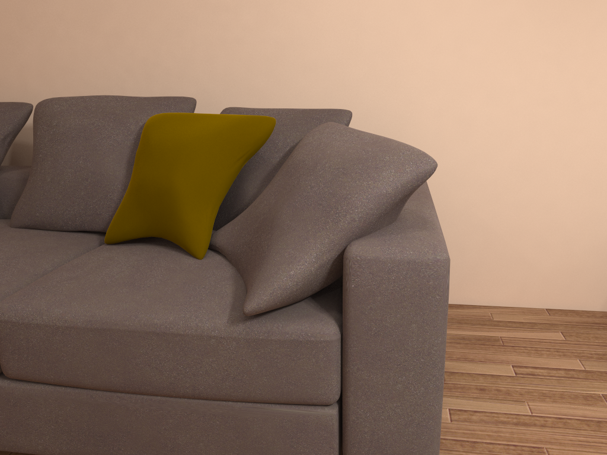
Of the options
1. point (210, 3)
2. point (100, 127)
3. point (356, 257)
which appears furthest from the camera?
point (210, 3)

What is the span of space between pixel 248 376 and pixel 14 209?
1.52 metres

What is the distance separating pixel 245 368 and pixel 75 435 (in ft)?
1.99

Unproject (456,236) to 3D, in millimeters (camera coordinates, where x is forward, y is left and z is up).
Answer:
(2690, -781, -44)

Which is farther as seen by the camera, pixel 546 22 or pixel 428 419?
pixel 546 22

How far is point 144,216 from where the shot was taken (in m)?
1.91

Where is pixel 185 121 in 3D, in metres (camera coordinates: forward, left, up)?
(1.99, 0.45, 0.40)

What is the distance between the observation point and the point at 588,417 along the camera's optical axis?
184 cm

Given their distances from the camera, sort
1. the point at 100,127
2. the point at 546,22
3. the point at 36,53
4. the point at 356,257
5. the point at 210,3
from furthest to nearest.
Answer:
the point at 36,53 → the point at 210,3 → the point at 546,22 → the point at 100,127 → the point at 356,257

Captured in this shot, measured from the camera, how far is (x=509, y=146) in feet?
8.30

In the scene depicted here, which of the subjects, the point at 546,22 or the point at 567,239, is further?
the point at 567,239

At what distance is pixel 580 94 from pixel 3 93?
2.96 metres

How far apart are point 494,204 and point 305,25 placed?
127 cm

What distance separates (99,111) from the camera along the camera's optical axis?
2247 millimetres

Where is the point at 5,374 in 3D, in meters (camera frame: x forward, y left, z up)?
(1.57, 0.89, -0.44)

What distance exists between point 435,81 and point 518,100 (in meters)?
0.39

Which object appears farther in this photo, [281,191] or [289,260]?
[281,191]

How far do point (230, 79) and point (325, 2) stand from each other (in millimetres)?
597

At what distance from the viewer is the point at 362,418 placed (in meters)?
1.40

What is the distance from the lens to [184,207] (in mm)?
1790

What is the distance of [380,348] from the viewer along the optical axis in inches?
52.6

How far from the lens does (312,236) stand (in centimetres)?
135

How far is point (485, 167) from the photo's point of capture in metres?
2.57
